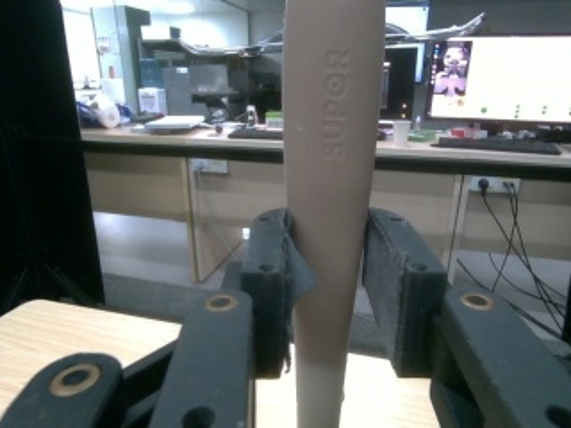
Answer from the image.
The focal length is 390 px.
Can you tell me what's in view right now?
My dark gripper jaws are closed around an upright beige handle marked SUPOR, with a light wooden surface below and a long desk with monitors, a cup and cables behind it.
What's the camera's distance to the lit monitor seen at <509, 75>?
1.59 metres or so.
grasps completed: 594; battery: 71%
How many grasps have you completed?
594 grasps
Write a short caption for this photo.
A robot gripper holds a beige SUPOR handle upright in an office workspace.
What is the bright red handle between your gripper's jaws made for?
The handle isn't red; it's beige.
